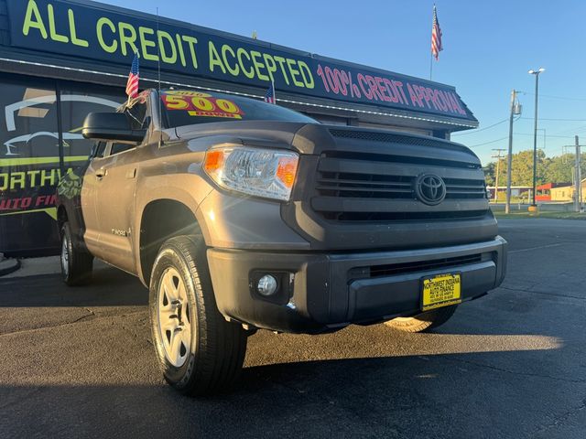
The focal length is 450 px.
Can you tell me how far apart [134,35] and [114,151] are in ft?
17.0

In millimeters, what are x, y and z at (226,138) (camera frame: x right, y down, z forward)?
(-364, -444, 2490)

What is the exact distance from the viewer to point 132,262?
345cm

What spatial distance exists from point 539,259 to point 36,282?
7.96 m

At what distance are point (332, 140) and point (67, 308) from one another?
355cm

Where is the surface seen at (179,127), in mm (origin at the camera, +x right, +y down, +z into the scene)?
(-773, -629, 3109)

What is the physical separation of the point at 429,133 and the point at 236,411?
14205 mm

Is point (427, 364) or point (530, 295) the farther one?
point (530, 295)

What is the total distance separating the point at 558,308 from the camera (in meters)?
4.63

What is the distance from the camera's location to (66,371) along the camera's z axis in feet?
9.87

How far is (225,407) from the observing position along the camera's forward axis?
8.23 ft

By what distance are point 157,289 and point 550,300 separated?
13.9 ft

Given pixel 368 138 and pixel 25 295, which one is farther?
pixel 25 295

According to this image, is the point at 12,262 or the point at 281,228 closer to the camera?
the point at 281,228

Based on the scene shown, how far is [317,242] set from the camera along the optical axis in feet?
7.23

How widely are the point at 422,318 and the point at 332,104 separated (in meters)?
8.50

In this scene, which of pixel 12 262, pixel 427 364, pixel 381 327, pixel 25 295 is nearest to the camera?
pixel 427 364

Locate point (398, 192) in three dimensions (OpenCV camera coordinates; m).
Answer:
(0.60, -0.15, 2.56)

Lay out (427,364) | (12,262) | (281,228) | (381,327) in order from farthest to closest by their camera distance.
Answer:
1. (12,262)
2. (381,327)
3. (427,364)
4. (281,228)

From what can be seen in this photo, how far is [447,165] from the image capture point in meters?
2.85

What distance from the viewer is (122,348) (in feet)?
11.2

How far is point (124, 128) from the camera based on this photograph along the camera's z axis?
3.39 metres

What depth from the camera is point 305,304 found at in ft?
7.00
